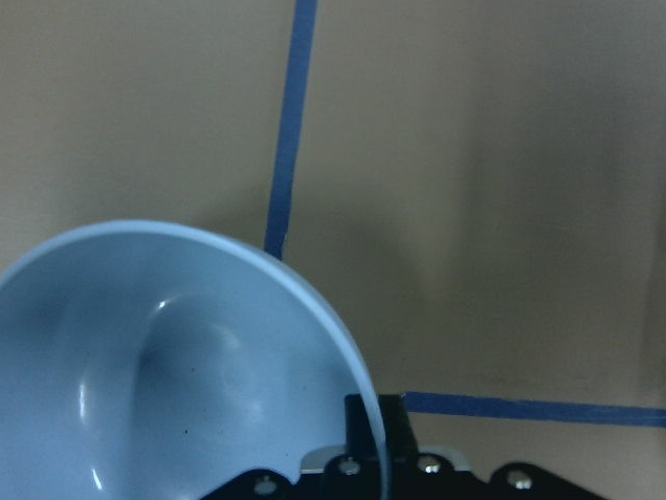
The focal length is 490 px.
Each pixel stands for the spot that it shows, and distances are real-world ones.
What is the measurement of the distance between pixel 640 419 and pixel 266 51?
0.860 feet

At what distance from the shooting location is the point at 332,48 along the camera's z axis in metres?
0.225

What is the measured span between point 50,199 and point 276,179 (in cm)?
9.8

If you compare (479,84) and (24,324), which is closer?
(24,324)

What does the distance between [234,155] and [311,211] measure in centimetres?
4.3

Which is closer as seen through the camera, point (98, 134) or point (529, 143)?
point (98, 134)

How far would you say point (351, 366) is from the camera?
16.4 cm

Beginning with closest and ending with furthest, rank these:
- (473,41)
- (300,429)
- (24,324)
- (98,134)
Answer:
(24,324) < (300,429) < (98,134) < (473,41)

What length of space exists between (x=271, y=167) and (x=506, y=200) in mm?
115

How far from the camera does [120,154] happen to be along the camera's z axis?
0.214 meters

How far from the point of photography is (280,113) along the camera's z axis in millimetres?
223

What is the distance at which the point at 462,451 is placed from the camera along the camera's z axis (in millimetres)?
238

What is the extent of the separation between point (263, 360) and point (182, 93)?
0.122 meters

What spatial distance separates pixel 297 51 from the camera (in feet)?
0.731

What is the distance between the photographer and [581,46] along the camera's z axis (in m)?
0.241

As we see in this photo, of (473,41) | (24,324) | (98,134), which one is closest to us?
(24,324)

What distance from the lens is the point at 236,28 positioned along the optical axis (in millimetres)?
219

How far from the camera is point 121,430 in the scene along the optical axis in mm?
192

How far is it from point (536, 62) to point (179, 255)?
0.192 m

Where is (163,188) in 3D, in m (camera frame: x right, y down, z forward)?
(-0.075, -0.028, 0.217)

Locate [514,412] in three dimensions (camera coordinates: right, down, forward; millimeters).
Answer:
(90, 81, 241)

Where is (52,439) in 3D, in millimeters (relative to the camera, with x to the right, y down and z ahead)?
(-103, 70, 178)

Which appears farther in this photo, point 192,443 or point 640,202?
point 640,202
